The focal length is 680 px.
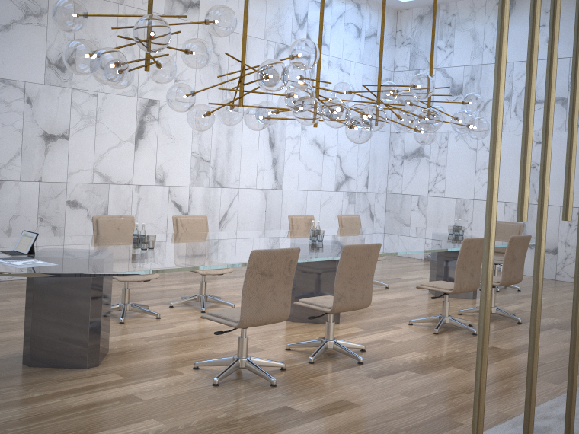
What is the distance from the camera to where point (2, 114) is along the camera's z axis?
827 centimetres

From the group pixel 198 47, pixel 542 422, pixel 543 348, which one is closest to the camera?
pixel 542 422

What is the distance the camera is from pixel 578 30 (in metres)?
1.63

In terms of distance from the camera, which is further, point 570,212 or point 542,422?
point 542,422

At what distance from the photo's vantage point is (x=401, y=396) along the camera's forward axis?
16.0 ft

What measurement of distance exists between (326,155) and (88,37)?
5.05 meters

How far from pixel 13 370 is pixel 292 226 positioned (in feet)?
15.0

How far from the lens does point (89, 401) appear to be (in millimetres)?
4423

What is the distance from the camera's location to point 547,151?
60.9 inches

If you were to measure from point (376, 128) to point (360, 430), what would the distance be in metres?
3.57

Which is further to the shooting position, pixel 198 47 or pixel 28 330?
pixel 198 47

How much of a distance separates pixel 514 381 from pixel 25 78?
21.8 ft

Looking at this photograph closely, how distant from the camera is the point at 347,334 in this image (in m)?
6.66

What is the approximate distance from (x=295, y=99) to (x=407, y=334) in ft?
8.66

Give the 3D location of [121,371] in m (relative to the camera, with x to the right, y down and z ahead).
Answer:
(-1.25, 1.15, 5.10)

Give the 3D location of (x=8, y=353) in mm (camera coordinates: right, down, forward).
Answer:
(-2209, 1073, 5380)

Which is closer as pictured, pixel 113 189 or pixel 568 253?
pixel 113 189

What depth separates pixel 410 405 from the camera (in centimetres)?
470

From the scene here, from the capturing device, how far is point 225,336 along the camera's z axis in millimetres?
6330

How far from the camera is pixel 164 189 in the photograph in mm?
10050

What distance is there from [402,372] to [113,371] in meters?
2.25

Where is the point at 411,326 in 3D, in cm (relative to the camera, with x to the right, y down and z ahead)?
(129, 115, 721)

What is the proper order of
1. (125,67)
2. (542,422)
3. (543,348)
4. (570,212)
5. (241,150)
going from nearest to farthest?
(570,212) < (542,422) < (125,67) < (543,348) < (241,150)
